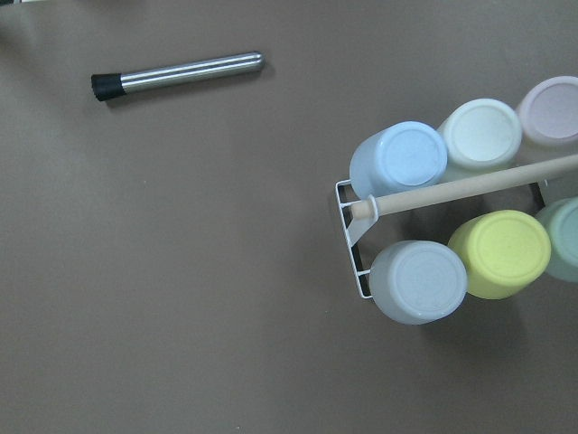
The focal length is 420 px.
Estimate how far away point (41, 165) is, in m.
0.51
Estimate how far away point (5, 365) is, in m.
0.46
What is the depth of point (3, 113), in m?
0.53
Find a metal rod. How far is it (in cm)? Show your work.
Pixel: (175, 73)
Edge pixels: (92, 88), (264, 64)
Apparent span = sqrt((264 - 92)^2 + (88 - 64)^2) = 174 px
Physical span: about 20.6 cm
Depth = focal length * physical span / apparent span = 420 * 20.6 / 174 = 49.7 cm
